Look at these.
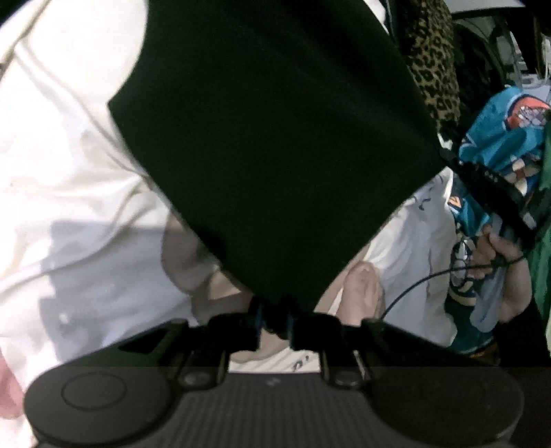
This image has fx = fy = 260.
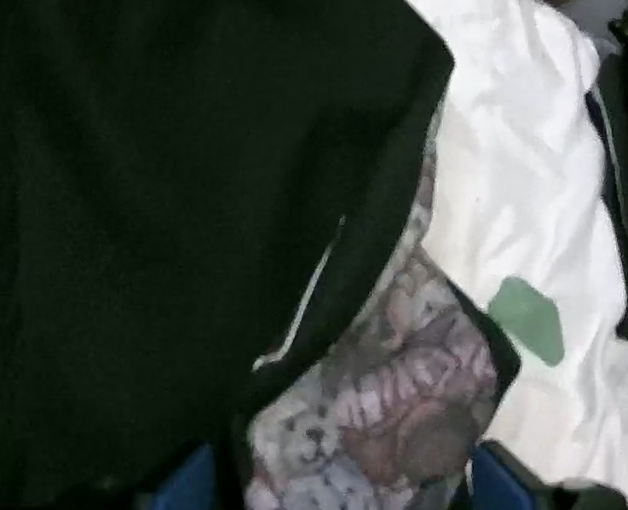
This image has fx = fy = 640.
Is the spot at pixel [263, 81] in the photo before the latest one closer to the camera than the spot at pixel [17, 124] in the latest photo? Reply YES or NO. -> YES.
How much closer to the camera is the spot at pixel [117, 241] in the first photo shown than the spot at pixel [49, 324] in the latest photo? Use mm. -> 79 mm.
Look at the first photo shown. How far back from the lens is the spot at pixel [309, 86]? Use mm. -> Roughly 151 mm.
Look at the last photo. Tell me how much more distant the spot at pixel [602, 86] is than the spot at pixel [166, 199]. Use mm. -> Roughly 174 mm.
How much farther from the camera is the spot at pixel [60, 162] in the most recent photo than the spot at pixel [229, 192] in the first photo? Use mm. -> 71 mm.
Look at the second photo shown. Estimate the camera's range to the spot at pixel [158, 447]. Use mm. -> Roughly 192 mm.
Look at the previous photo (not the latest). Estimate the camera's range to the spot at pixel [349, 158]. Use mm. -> Roughly 188 mm.
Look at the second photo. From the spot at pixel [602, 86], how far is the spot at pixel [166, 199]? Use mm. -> Roughly 330 mm.
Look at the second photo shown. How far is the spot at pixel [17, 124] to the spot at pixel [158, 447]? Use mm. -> Roughly 130 mm.
